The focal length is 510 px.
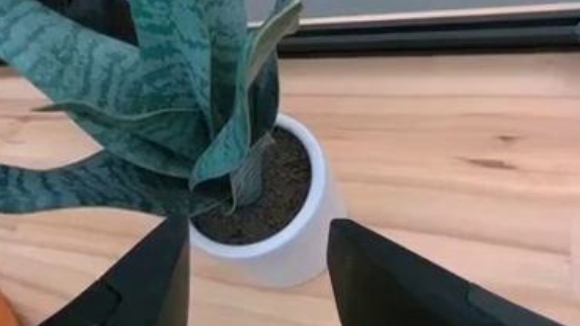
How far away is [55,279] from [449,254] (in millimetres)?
297

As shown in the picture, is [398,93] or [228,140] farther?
[398,93]

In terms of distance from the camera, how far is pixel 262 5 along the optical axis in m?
1.63

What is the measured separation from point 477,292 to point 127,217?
362mm

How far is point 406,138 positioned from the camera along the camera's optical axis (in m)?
0.37

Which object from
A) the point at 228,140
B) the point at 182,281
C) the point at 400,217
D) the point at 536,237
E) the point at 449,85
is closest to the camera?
the point at 182,281

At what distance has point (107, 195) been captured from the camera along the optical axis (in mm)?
209

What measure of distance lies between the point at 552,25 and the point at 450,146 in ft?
0.34

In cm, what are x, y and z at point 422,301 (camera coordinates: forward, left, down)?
(7.5, -1.8, 1.9)

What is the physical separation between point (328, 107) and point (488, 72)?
4.31 inches

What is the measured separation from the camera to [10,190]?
0.606ft

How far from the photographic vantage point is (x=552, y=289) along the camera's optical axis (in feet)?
1.00

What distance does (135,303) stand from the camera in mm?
66

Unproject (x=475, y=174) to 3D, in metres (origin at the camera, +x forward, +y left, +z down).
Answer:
(0.344, -0.114, 0.007)

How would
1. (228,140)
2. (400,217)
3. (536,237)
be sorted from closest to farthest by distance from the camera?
1. (228,140)
2. (536,237)
3. (400,217)

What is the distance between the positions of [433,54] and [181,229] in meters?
0.33

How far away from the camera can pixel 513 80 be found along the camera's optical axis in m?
0.37

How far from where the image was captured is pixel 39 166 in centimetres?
45.6

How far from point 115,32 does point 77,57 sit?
0.11 meters

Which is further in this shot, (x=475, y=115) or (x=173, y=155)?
(x=475, y=115)

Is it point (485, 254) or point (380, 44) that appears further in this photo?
point (380, 44)

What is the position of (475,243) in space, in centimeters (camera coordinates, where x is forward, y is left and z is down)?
(32.6, -10.8, 4.8)

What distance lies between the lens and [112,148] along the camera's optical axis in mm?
233
